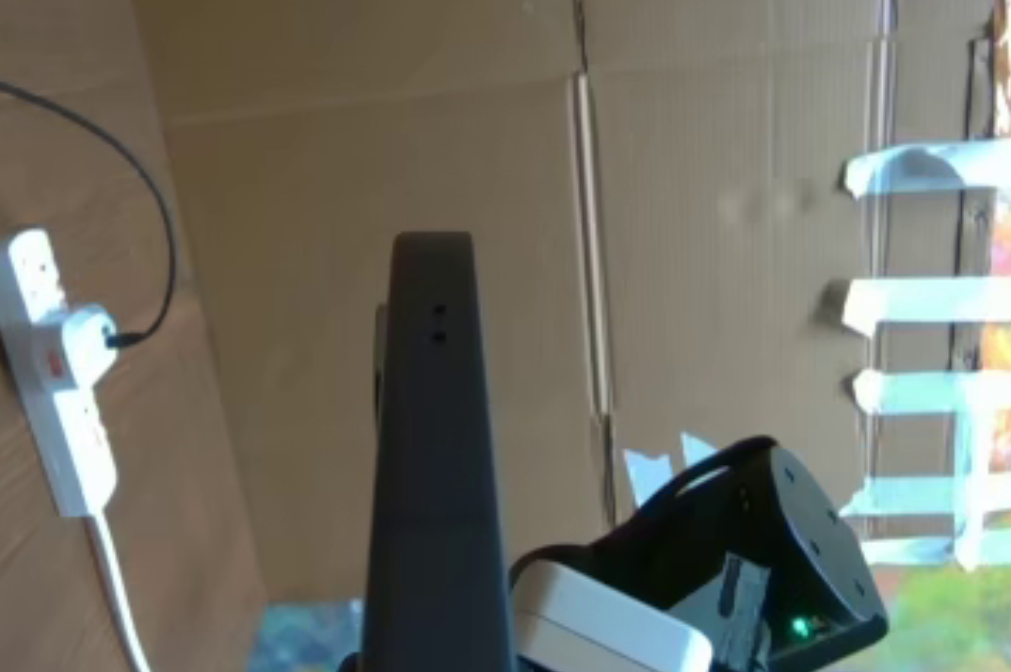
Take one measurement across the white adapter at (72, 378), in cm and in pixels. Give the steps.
Actual size ≈ 20.6 cm
Edges: (24, 233), (111, 496)
Size in pixels = √((111 - 24)² + (496 - 233)²) = 277 px
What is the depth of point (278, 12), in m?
0.929
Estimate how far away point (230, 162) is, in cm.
98.8
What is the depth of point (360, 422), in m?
1.090
